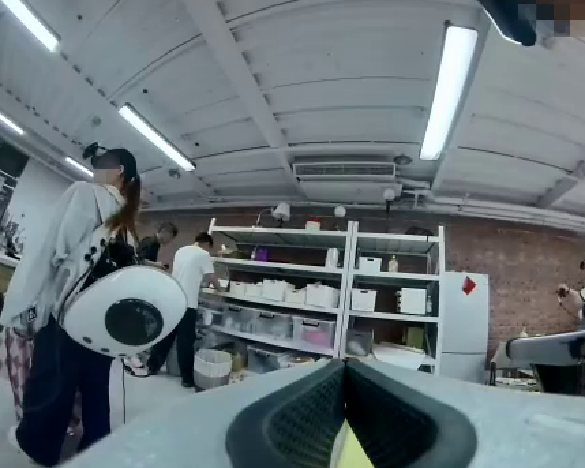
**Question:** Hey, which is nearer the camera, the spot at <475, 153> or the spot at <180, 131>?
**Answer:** spot at <475, 153>

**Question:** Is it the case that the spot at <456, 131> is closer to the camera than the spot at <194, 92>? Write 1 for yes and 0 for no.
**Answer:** 1

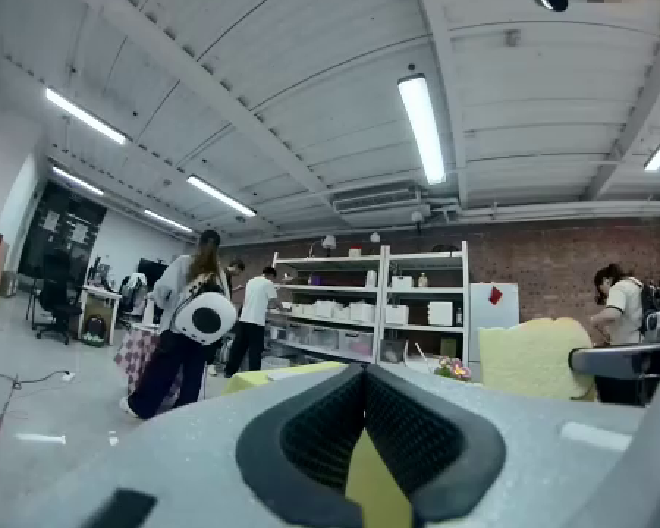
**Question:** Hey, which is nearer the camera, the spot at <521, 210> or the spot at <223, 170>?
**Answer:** spot at <521, 210>

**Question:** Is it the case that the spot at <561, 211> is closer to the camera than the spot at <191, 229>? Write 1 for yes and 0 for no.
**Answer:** 1

